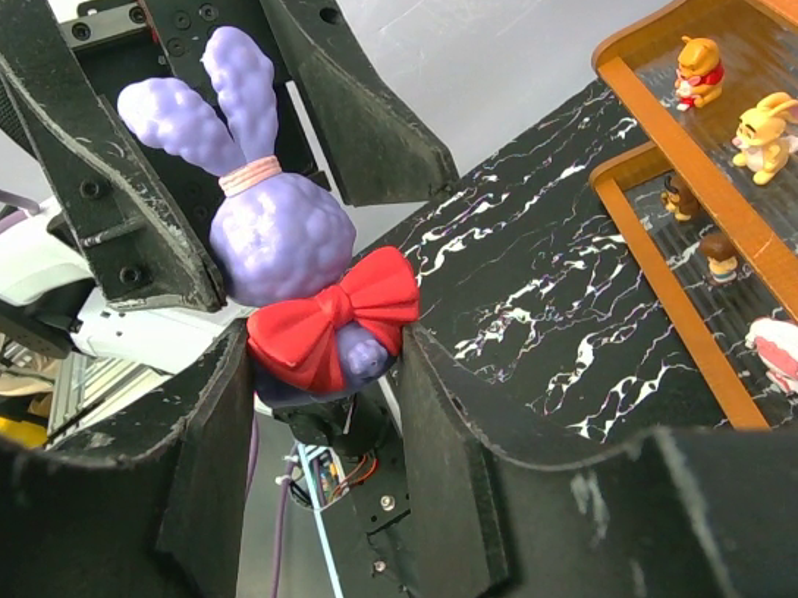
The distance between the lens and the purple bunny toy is 5.0 in.
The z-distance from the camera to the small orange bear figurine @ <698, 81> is 16.0 in.
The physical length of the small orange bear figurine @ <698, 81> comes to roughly 1.9 in.
